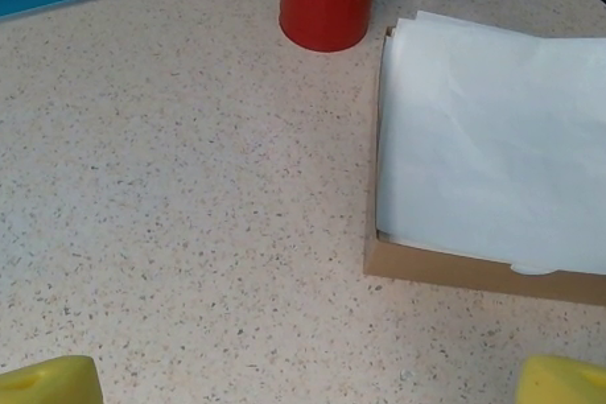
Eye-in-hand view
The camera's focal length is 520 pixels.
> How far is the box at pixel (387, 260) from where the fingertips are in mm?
about 275 millimetres
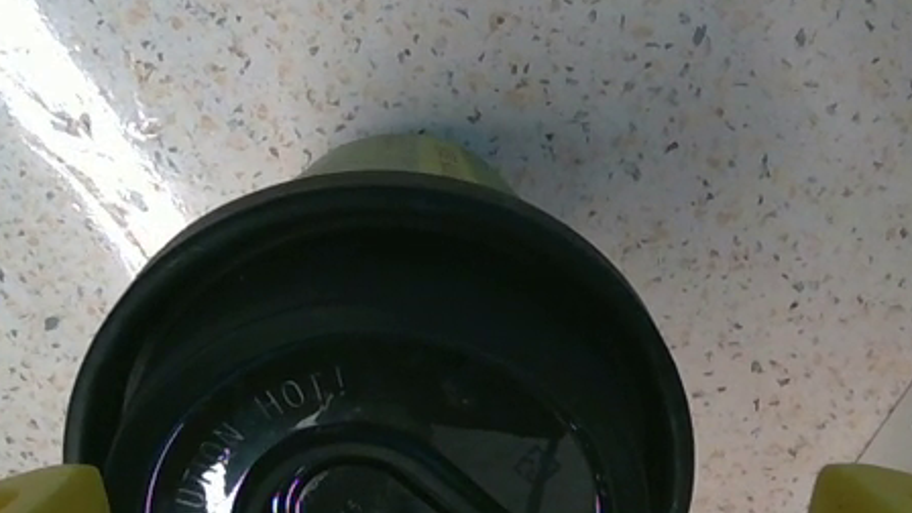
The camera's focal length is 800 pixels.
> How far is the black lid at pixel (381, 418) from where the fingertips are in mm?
about 13 millimetres
